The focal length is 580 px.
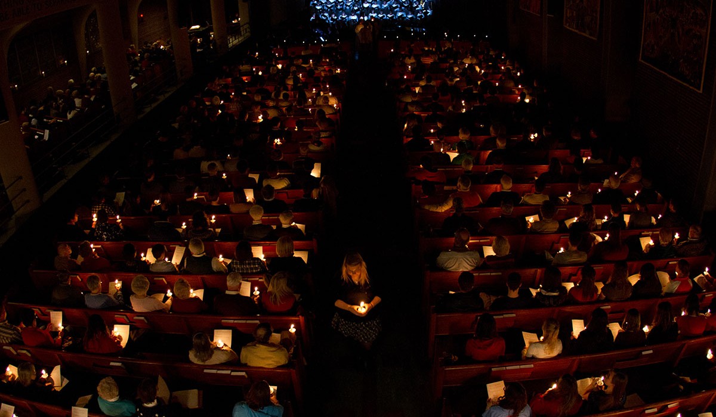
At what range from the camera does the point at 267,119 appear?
559 inches

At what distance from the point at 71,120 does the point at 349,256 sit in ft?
36.0

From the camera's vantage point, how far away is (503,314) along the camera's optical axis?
7043mm

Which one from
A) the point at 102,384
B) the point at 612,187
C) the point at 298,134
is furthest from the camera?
the point at 298,134

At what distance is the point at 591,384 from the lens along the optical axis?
618 centimetres

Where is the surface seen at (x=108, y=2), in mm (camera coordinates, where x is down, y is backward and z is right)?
(-5439, -15414, -6573)

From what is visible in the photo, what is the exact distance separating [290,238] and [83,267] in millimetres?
3090

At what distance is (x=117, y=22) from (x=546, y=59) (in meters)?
13.9

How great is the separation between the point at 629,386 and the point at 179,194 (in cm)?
788

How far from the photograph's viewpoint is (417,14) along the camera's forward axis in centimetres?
3341

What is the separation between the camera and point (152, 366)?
21.1 ft

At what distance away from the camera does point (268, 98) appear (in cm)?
1620

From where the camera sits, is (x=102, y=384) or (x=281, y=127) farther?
(x=281, y=127)

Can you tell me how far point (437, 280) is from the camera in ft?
26.1

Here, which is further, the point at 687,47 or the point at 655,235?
the point at 687,47

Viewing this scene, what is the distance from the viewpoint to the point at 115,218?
389 inches

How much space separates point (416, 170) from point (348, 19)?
79.7 ft

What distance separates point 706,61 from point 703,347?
603 cm

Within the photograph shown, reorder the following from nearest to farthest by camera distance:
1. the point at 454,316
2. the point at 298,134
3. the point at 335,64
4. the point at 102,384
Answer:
1. the point at 102,384
2. the point at 454,316
3. the point at 298,134
4. the point at 335,64

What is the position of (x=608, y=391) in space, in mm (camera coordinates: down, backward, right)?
(1813, -5793, 2488)

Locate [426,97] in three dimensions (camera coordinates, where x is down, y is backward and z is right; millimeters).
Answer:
(-3015, -15828, 1851)

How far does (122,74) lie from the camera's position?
1625 centimetres
